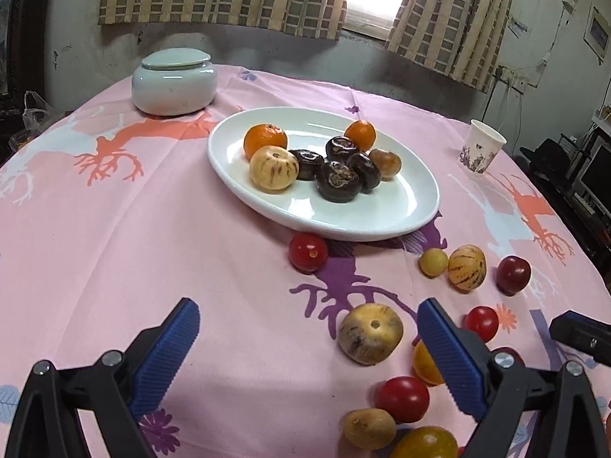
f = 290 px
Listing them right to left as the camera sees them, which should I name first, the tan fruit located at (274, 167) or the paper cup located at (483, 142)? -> The paper cup.
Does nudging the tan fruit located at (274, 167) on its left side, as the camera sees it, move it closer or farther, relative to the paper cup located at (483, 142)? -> Closer.
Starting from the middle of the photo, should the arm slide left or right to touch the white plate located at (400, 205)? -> Right.
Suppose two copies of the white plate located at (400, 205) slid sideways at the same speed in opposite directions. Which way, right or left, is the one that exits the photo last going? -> Left.
